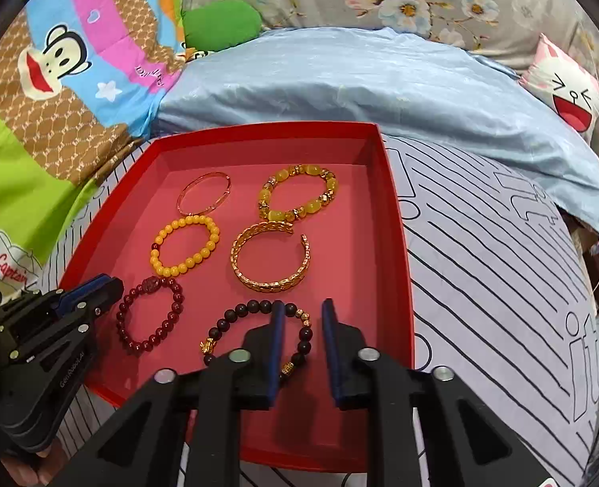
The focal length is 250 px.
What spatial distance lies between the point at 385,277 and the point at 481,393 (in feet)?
0.346

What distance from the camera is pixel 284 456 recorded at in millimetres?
97

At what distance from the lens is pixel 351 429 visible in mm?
105

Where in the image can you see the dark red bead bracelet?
[151, 315]

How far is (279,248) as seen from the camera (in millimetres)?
182

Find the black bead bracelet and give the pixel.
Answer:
(237, 315)

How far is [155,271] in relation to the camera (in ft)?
0.587

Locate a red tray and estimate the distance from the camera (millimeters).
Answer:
(396,219), 130 millimeters

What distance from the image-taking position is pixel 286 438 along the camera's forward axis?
4.14 inches

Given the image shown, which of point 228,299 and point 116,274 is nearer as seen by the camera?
point 228,299

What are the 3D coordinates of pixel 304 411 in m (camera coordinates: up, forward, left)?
(-0.093, 0.114, -0.002)

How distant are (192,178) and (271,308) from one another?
17.7cm

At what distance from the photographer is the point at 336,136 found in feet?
0.696

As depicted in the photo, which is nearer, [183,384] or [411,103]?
[183,384]

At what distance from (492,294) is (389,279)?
3.68 inches

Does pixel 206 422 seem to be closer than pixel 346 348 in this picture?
Yes

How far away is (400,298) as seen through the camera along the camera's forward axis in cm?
11.2

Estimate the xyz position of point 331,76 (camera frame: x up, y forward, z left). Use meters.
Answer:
(0.271, 0.333, -0.051)

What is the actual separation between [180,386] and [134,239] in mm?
192

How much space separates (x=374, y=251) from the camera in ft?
0.563
